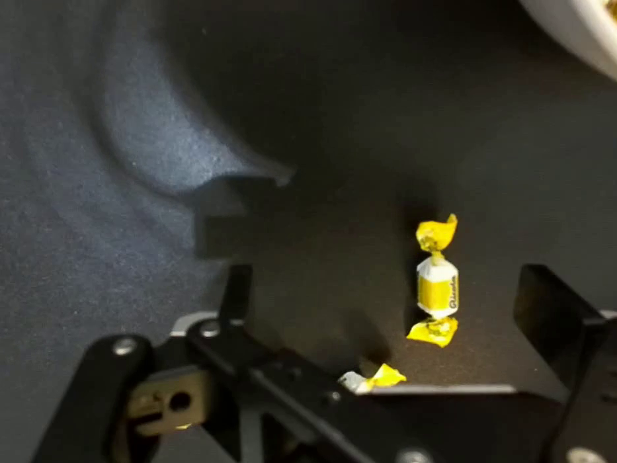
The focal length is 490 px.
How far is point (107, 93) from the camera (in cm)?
18.1
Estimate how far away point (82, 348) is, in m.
0.21
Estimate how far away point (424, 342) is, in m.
0.22
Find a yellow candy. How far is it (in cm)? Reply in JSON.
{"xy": [435, 331], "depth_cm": 21.5}
